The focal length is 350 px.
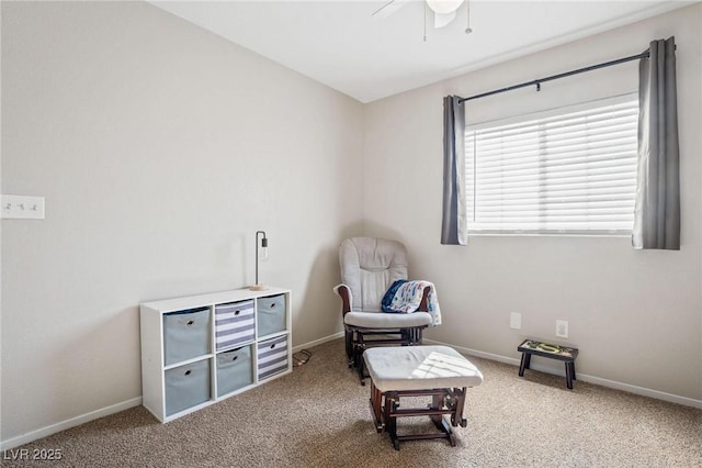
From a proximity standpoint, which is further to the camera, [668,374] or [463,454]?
[668,374]

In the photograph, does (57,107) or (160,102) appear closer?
(57,107)

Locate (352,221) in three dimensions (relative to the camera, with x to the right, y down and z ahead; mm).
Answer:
(17, -134, 3682)

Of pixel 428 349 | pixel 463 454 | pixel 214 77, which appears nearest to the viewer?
pixel 463 454

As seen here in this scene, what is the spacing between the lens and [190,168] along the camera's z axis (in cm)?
236

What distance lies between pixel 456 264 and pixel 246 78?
2.34 metres

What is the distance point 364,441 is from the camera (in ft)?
5.79

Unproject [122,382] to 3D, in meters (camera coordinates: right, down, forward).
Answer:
(-1.36, 0.88, 2.05)

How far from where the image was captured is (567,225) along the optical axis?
102 inches

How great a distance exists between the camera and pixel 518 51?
8.82ft

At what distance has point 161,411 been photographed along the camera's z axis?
76.1 inches

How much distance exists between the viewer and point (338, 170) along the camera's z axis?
11.5ft

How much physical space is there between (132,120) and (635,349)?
3547 mm

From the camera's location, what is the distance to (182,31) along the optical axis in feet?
7.57

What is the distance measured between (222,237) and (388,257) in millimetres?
1498

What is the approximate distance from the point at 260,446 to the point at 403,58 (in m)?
2.85

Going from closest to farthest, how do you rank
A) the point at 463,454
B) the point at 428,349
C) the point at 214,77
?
the point at 463,454 → the point at 428,349 → the point at 214,77

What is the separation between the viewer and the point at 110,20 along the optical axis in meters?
1.99

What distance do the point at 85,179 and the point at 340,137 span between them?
223cm

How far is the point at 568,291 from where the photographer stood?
8.41 feet

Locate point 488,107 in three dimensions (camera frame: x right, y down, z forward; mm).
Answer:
(1169, -1076, 2943)

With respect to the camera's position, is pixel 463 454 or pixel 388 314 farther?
pixel 388 314

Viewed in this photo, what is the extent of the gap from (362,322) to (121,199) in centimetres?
174
